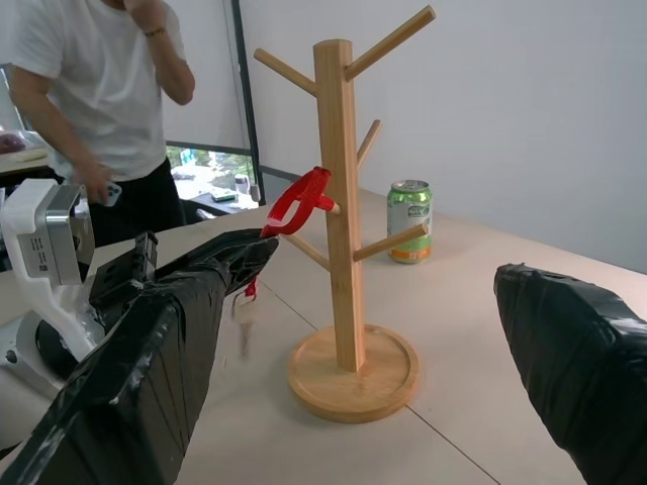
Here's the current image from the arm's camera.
[INFO] camera depth of pixel <417, 331>: 437 mm
[INFO] point-to-point distance pixel <48, 281>–the person near <100, 92>: 924 mm
[INFO] the person near <100, 92> camera range: 933 mm
[INFO] more remote of pixel <62, 363> and pixel <74, 61>: Pixel <74, 61>
[INFO] further back: pixel <193, 400> or pixel <474, 465>: Pixel <474, 465>
